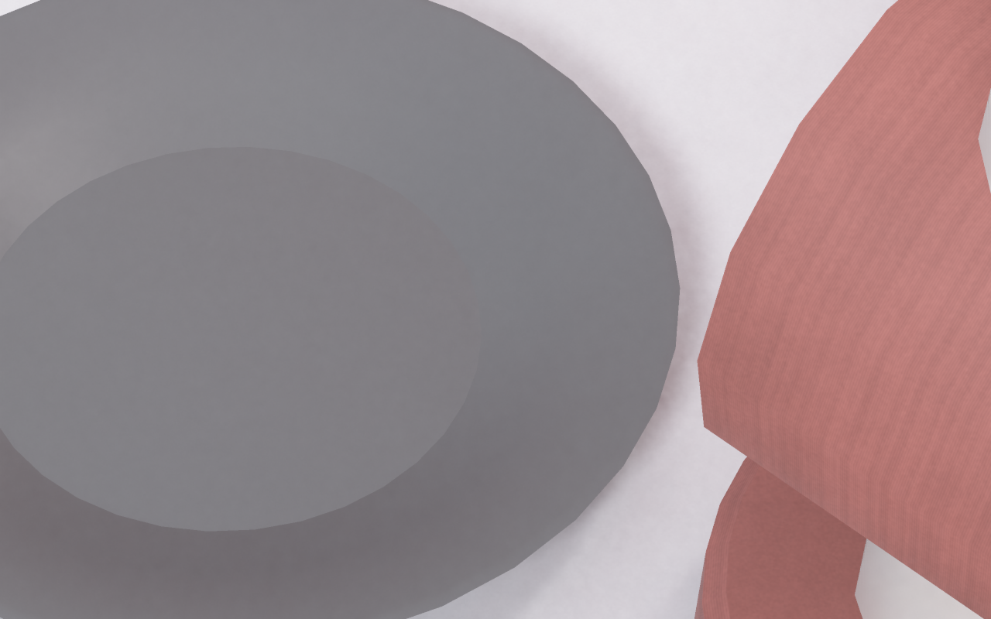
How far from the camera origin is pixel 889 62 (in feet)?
1.30

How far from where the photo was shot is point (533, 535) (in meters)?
0.49

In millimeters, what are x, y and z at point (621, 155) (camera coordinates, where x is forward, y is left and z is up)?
(563, -27, 34)

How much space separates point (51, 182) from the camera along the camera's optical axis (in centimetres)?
57.2

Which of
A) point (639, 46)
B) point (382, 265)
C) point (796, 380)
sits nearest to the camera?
point (796, 380)

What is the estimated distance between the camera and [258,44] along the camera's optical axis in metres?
0.59

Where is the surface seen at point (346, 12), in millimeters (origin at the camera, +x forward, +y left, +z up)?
(593, 34, 68)

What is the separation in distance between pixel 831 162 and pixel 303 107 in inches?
8.53

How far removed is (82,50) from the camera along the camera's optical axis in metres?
0.58

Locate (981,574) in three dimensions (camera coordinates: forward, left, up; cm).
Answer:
(40.1, -7.5, -4.1)

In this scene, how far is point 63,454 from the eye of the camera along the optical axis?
0.53 metres

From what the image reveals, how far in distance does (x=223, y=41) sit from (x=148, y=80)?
20 mm

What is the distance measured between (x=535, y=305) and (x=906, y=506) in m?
0.16

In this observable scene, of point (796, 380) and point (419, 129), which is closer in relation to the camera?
point (796, 380)

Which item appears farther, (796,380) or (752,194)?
(752,194)

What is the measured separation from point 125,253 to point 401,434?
0.08 meters

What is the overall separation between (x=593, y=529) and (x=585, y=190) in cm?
8.0

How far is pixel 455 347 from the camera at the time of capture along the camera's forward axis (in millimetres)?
548

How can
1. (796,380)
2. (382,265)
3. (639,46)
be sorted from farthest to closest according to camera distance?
(639,46)
(382,265)
(796,380)

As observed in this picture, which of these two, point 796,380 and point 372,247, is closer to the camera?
point 796,380

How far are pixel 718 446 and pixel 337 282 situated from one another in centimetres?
9.0

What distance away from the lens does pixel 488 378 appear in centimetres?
54.1

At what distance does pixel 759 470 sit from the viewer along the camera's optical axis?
19.32 inches
